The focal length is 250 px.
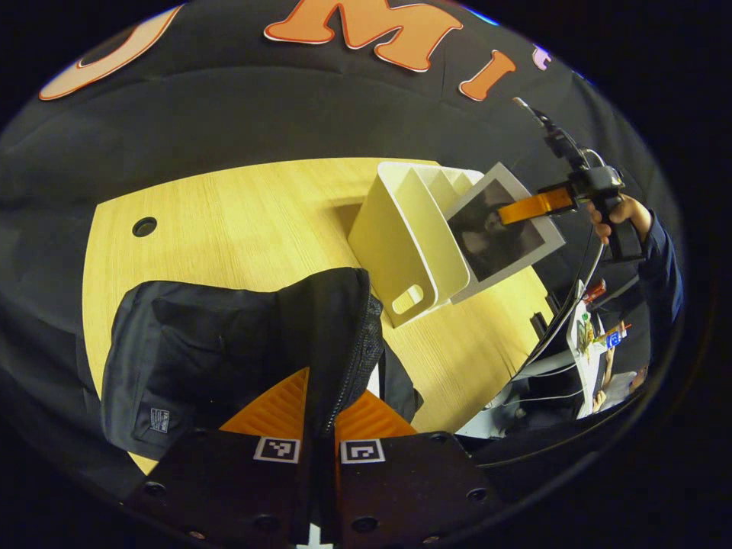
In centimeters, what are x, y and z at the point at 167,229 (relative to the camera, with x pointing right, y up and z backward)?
(-39.8, 11.2, -36.9)

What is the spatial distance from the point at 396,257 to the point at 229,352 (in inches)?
11.54

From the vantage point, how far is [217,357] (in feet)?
0.864

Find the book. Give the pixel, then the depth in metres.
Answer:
(502, 232), 0.338 metres

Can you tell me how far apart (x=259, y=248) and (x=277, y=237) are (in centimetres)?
4.8

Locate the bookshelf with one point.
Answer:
(402,236)

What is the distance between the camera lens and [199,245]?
14.89 inches

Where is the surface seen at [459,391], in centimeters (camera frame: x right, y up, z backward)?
(20.5, -26.4, -42.3)

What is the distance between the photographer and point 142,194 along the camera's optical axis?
378 millimetres

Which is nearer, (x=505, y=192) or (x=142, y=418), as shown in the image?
(x=142, y=418)

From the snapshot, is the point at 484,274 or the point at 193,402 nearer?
the point at 193,402

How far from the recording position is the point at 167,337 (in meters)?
0.242

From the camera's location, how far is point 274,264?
1.367 ft

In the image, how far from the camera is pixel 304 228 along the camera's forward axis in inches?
19.16

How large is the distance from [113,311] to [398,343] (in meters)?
0.529

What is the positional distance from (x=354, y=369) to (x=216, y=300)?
0.914 feet

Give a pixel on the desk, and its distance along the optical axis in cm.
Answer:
(227, 221), 42.8 cm

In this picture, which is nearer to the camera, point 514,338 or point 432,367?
point 432,367

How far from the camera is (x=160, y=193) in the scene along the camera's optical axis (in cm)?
40.0

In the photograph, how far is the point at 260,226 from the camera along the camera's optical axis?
17.72 inches

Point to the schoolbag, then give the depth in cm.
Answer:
(212, 343), 26.8 cm
